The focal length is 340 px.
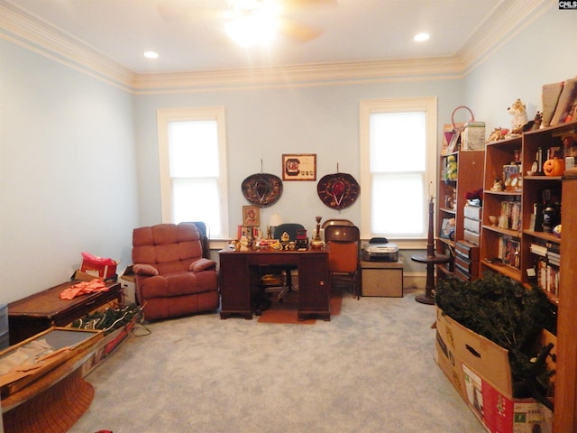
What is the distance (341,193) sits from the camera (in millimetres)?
4500

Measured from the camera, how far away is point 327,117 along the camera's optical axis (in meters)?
4.47

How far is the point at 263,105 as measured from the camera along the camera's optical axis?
4.55m

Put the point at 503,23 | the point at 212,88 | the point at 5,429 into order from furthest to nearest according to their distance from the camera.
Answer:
the point at 212,88 > the point at 503,23 > the point at 5,429

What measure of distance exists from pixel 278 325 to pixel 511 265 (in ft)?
6.95

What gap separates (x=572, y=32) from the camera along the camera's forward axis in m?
2.29

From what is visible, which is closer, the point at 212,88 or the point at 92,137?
the point at 92,137

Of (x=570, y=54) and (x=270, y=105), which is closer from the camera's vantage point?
(x=570, y=54)

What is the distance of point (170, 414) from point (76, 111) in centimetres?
319

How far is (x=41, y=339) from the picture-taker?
2326 millimetres

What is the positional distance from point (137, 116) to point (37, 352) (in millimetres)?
3461

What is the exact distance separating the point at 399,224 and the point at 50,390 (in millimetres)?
3909

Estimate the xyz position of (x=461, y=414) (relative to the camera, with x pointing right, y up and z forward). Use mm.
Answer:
(1031, -1181, 2037)

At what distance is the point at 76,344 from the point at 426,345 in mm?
2672

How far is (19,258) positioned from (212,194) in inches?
90.4

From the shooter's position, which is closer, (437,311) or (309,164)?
(437,311)

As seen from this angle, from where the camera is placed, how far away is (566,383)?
4.60 feet

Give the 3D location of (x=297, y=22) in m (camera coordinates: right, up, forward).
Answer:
(0.09, 1.79, 3.14)

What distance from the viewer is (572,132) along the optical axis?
82.7 inches

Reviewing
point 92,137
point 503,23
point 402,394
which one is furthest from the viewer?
point 92,137

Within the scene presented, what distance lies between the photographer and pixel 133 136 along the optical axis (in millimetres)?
4723

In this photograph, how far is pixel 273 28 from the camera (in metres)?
3.19

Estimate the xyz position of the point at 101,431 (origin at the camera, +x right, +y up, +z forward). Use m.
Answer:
(-1.03, -1.18, 1.88)
